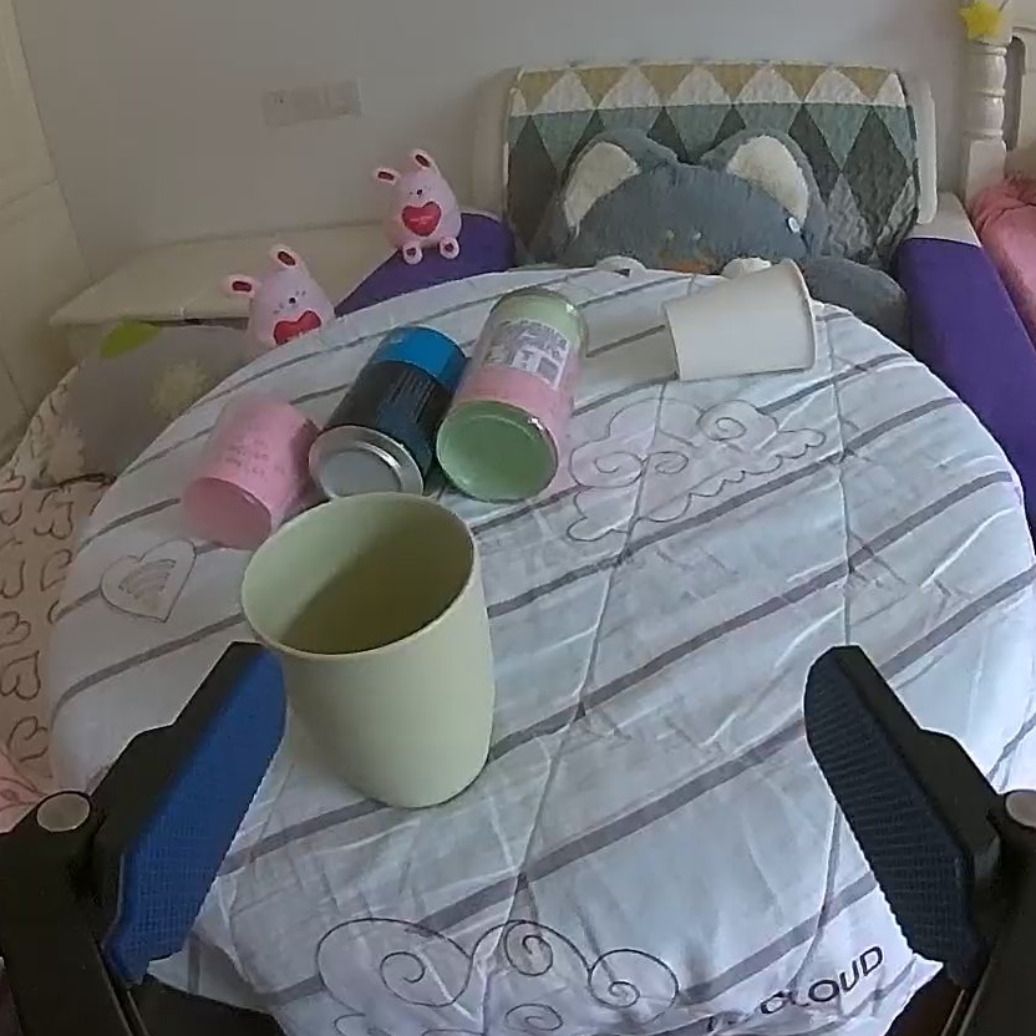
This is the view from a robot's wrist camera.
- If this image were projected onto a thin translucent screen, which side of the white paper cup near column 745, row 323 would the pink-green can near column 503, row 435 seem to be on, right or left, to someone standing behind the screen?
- right
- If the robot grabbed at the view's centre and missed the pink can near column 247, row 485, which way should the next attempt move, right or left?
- left
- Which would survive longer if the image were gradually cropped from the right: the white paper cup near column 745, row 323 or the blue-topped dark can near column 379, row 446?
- the blue-topped dark can
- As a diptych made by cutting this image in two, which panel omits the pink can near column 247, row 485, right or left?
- right
